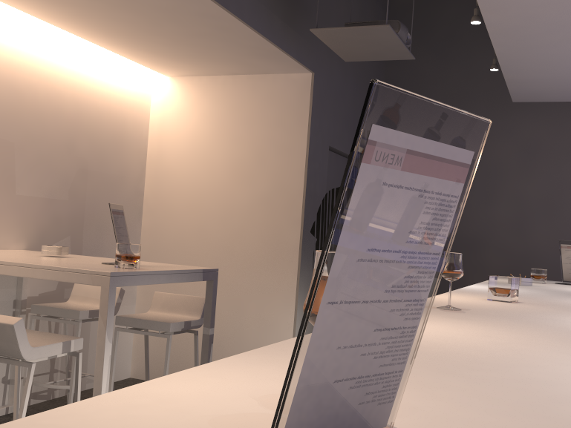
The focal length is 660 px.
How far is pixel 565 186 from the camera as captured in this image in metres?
6.23

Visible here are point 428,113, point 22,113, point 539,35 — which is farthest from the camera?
point 22,113

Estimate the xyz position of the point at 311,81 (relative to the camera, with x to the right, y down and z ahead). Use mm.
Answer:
(204, -1032, 5171)

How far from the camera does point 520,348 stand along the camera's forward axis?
1434mm

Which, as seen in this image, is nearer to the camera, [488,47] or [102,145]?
[102,145]

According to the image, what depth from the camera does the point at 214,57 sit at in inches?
195

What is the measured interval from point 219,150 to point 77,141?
3.67 ft

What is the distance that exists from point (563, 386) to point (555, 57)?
3.70 meters

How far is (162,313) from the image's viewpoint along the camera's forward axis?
4.33 m

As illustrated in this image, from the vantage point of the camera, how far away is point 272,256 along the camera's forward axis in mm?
5215

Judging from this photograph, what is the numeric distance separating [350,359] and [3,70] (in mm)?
4293

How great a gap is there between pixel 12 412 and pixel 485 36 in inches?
213

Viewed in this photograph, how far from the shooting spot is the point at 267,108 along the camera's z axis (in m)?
5.31

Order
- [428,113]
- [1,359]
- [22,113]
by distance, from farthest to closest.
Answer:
[22,113] → [1,359] → [428,113]

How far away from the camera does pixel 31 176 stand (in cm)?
456

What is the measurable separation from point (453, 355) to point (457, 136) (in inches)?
31.3

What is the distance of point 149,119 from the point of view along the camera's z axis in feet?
18.9

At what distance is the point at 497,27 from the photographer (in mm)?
3789

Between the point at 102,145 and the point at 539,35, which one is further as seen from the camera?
the point at 102,145

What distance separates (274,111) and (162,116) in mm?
1055

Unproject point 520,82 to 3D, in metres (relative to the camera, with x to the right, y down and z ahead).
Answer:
(1.78, -1.00, 4.96)

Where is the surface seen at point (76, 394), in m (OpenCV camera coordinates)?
(-1.01, 0.87, 3.20)

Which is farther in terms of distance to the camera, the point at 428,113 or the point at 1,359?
the point at 1,359
